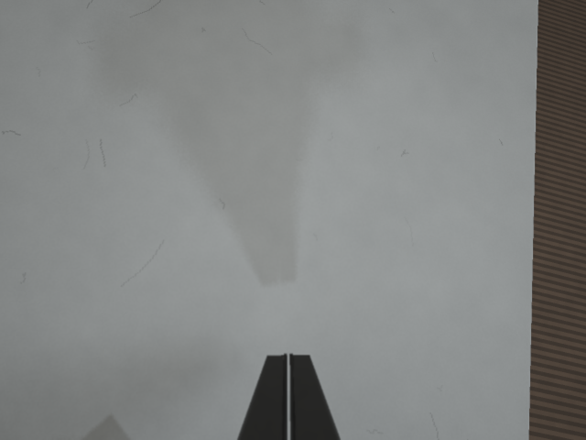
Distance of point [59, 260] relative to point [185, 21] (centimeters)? roughly 11.3 centimeters
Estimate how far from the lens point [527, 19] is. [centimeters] 17.5 centimeters from the camera.
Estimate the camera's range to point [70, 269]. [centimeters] The depth is 11.5 centimeters.
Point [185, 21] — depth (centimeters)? Depth: 14.5 centimeters.
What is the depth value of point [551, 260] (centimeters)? Roughly 120.9 centimeters.
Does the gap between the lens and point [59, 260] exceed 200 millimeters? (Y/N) N.
